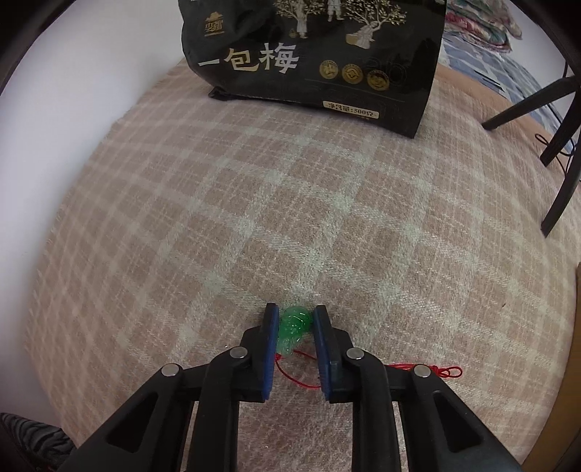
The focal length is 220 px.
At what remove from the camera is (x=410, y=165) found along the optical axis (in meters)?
0.137

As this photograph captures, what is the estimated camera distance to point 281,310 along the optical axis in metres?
0.118

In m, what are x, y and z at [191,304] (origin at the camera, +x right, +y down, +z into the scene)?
(-0.062, 0.032, 0.127)

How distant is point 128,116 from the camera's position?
0.235 meters

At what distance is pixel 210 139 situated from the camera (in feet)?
0.565

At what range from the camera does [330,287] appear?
0.390 ft

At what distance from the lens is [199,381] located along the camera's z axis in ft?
0.208

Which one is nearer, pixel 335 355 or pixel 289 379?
pixel 335 355

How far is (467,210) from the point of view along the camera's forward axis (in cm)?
12.0

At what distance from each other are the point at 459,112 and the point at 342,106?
5.62 inches

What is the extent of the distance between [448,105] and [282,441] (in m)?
0.325

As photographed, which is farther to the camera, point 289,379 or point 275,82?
point 275,82

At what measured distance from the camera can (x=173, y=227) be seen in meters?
0.147

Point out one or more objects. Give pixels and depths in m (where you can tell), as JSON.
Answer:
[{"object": "plaid cloth", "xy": [254, 218], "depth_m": 0.139}, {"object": "green pendant", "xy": [293, 329], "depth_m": 0.109}, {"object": "red cord", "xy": [441, 371]}, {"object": "black snack bag", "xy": [312, 55]}]

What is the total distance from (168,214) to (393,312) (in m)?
0.167

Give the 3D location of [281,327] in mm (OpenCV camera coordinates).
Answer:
(-5, 38, 109)

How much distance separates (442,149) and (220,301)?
20.2 cm

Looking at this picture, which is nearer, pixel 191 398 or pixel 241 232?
pixel 191 398
